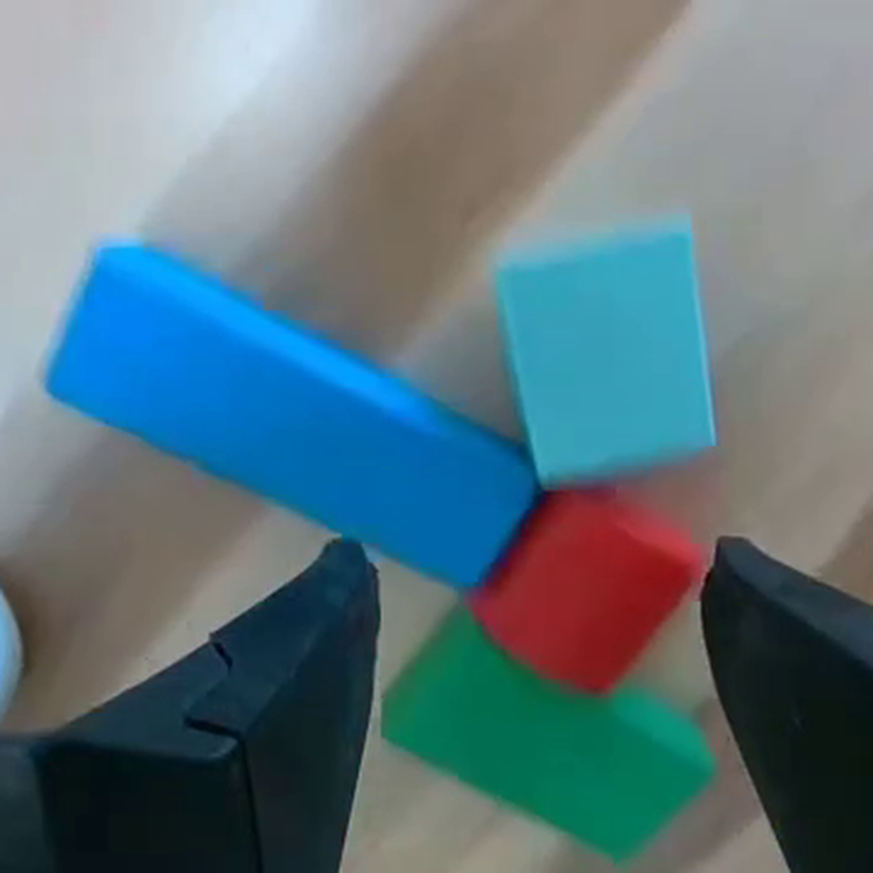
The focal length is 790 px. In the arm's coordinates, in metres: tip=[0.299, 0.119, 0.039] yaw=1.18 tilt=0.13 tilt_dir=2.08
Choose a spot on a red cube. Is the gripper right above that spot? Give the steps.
Red cube: at (595, 573)
Going straight down, the gripper lands at: (516, 528)
Error right in the image ≈ 0.014 m
Error up in the image ≈ -0.008 m
Image right, in the arm's axes = (cos(yaw), sin(yaw)) = (cos(1.18), sin(1.18)) = (0.381, 0.925)
Image up, in the arm's axes = (-sin(yaw), cos(yaw)) = (-0.925, 0.381)
Move = error right × image right + error up × image up = 0.014 × (0.381, 0.925) + (-0.008) × (-0.925, 0.381) = (0.013, 0.010) m
Goal = tip + move = (0.299, 0.119) + (0.013, 0.010) = (0.312, 0.129) m
Length of the move = √(0.013² + 0.010²) = 0.016 m
Lined up (within 0.02 m)? 0.016 < 0.02, so yes
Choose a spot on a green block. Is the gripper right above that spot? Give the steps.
Green block: at (595, 762)
Going straight down, the gripper lands at: (516, 528)
Error right in the image ≈ 0.017 m
Error up in the image ≈ -0.050 m
Image right, in the arm's axes = (cos(yaw), sin(yaw)) = (cos(1.18), sin(1.18)) = (0.381, 0.925)
Image up, in the arm's axes = (-sin(yaw), cos(yaw)) = (-0.925, 0.381)
Move = error right × image right + error up × image up = 0.017 × (0.381, 0.925) + (-0.050) × (-0.925, 0.381) = (0.053, -0.003) m
Goal = tip + move = (0.299, 0.119) + (0.053, -0.003) = (0.352, 0.116) m
Length of the move = √(0.053² + (-0.003)²) = 0.053 m
Lined up (within 0.02 m)? 0.053 ≥ 0.02, so no
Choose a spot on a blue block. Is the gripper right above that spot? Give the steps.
Blue block: at (180, 364)
Going straight down, the gripper lands at: (516, 528)
Error right in the image ≈ -0.051 m
Error up in the image ≈ 0.029 m
Image right, in the arm's axes = (cos(yaw), sin(yaw)) = (cos(1.18), sin(1.18)) = (0.381, 0.925)
Image up, in the arm's axes = (-sin(yaw), cos(yaw)) = (-0.925, 0.381)
Move = error right × image right + error up × image up = -0.051 × (0.381, 0.925) + 0.029 × (-0.925, 0.381) = (-0.046, -0.036) m
Goal = tip + move = (0.299, 0.119) + (-0.046, -0.036) = (0.253, 0.083) m
Length of the move = √((-0.046)² + (-0.036)²) = 0.058 m
Lined up (within 0.02 m)? 0.058 ≥ 0.02, so no
